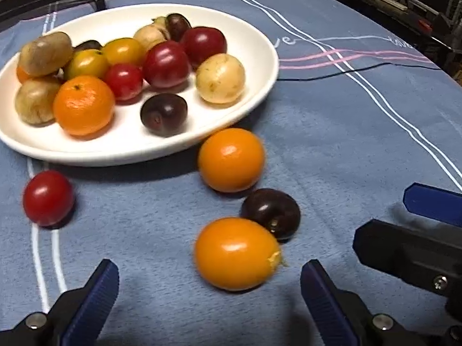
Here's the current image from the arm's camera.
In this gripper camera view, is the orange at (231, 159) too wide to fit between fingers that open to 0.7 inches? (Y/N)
Y
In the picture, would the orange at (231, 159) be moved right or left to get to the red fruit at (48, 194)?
left
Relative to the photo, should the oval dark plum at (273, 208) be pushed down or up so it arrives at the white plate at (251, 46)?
up
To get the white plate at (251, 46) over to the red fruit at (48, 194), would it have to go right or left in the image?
left
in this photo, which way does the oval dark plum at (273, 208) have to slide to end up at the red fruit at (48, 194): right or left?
left
